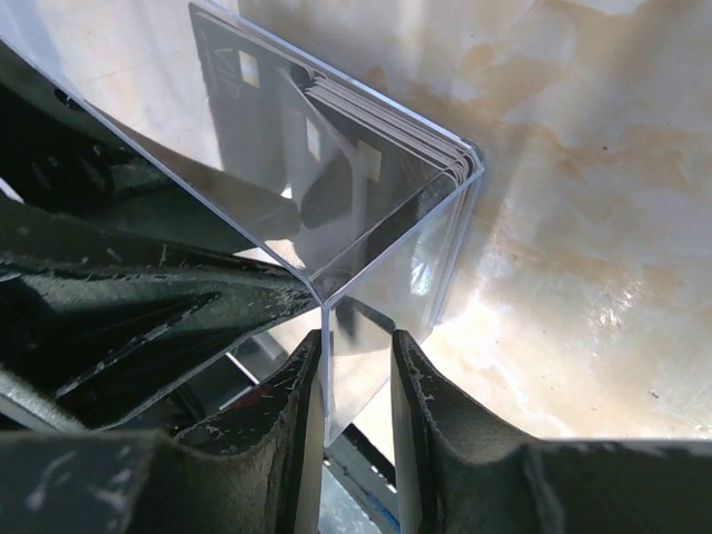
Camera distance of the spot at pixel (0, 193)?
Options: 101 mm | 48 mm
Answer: 101 mm
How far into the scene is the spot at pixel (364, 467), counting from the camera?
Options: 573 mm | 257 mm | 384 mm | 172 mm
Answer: 384 mm
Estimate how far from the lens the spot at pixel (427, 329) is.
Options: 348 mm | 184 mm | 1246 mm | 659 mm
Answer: 184 mm
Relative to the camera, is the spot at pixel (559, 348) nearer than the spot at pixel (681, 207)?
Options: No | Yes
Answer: No
